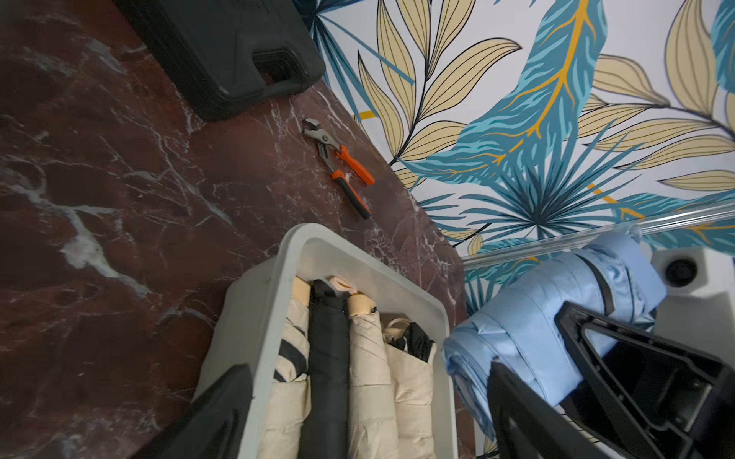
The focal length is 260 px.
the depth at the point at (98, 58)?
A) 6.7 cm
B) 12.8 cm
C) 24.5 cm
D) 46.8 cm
C) 24.5 cm
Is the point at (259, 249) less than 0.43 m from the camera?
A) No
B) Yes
B) Yes
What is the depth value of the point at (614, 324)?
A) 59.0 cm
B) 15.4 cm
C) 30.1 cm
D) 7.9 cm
B) 15.4 cm
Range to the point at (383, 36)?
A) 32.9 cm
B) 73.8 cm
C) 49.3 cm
C) 49.3 cm
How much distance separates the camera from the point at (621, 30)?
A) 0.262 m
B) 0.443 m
B) 0.443 m
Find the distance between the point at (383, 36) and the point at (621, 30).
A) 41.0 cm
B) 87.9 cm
A) 41.0 cm
